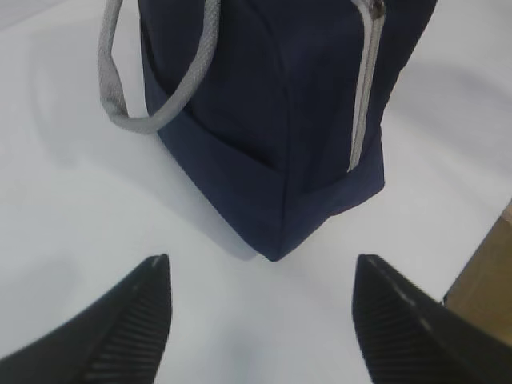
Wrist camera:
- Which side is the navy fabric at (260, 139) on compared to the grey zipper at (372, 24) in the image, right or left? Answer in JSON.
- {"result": "left"}
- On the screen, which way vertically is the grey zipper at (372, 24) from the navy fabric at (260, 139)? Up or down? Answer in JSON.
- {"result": "up"}
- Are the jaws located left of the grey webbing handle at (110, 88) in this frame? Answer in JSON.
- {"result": false}
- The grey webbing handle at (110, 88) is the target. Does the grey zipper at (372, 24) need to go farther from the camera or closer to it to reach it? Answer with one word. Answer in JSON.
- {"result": "farther"}
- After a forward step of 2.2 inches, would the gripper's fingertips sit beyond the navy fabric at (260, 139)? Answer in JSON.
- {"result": false}
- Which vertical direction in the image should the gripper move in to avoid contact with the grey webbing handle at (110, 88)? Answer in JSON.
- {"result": "down"}
